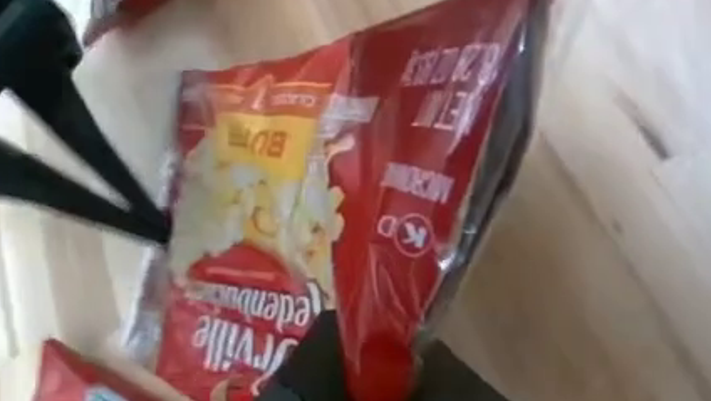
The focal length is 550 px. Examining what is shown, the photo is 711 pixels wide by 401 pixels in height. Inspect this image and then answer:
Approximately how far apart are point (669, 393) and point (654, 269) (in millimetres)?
23

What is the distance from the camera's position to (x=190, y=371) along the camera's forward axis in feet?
0.53

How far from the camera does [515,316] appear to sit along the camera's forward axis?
0.12 m

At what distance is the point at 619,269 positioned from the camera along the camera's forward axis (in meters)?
0.11

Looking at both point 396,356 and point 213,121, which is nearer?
point 396,356

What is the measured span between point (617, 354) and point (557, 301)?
15 mm

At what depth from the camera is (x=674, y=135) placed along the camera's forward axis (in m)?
0.11

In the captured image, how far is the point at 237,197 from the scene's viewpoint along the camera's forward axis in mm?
162

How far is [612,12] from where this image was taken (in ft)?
0.40

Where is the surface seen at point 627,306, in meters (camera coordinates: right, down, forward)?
(0.053, 0.021, 0.111)

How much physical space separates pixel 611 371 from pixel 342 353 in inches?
2.37

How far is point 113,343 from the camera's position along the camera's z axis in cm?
20.1

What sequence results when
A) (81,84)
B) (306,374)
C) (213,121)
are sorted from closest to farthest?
(306,374) < (213,121) < (81,84)

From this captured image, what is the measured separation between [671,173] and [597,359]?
1.52 inches

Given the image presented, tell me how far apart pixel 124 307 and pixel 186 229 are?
5.2 centimetres

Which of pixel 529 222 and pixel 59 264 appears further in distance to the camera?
pixel 59 264

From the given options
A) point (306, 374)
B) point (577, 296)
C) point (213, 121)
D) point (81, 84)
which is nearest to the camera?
point (306, 374)

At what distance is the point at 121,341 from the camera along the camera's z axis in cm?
19.7

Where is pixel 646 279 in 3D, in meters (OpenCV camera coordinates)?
(0.056, 0.015, 0.110)

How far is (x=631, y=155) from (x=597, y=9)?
3.2cm

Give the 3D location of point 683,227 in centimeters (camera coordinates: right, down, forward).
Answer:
(6.1, 0.5, 10.8)

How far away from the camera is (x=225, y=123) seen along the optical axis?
172mm

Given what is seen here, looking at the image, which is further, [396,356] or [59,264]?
[59,264]
